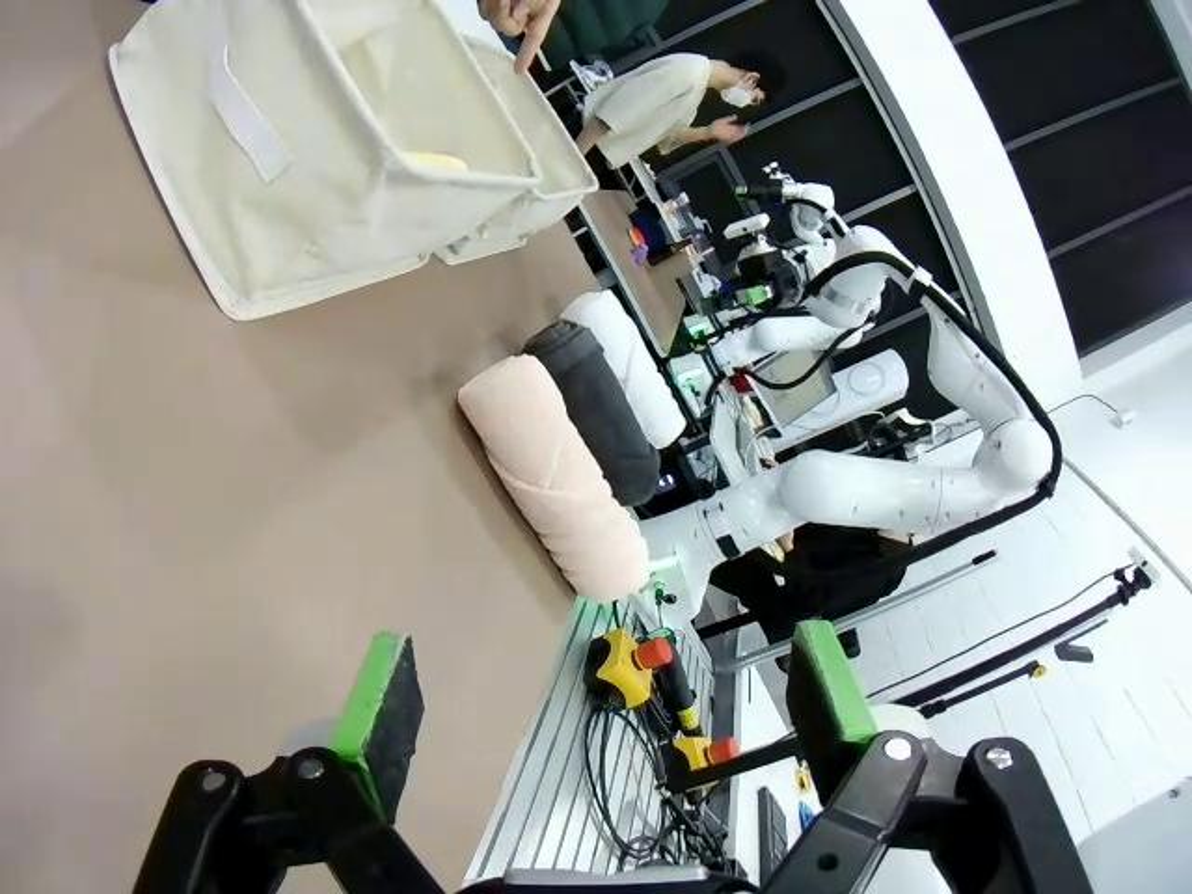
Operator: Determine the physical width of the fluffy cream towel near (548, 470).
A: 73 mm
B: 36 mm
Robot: A
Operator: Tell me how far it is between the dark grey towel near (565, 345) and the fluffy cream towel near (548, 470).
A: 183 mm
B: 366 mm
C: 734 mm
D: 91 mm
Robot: A
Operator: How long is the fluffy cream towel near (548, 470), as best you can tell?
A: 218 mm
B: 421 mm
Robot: A
